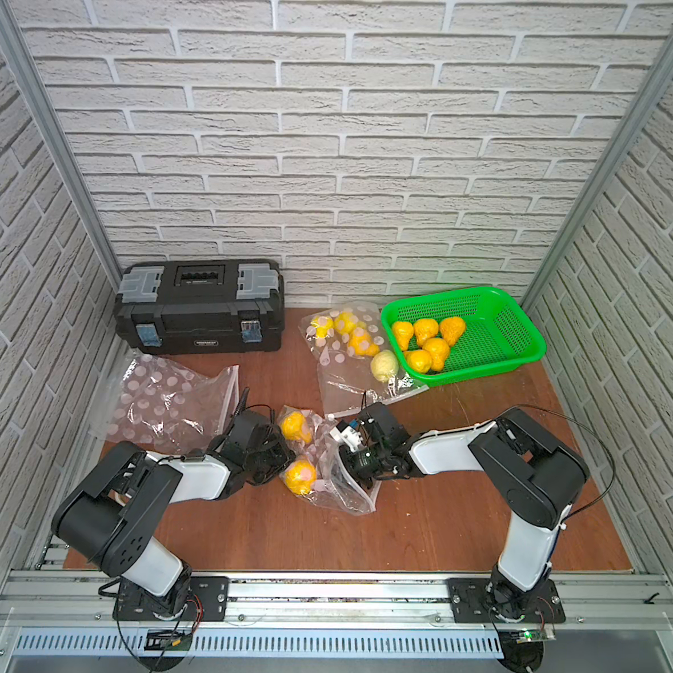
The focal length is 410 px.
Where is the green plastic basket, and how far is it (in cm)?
(473, 332), 116.4 cm
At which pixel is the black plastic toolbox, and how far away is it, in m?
(188, 307), 0.988 m
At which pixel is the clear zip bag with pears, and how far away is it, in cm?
(344, 341), 107.7 cm
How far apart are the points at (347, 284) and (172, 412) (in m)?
0.601
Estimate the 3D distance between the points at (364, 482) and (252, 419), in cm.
27.9
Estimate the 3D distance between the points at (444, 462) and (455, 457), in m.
0.036
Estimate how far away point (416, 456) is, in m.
0.697
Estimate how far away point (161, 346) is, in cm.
104.2
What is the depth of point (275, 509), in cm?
85.5
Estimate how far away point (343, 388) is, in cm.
104.4
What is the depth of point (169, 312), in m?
0.984
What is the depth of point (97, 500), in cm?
47.0
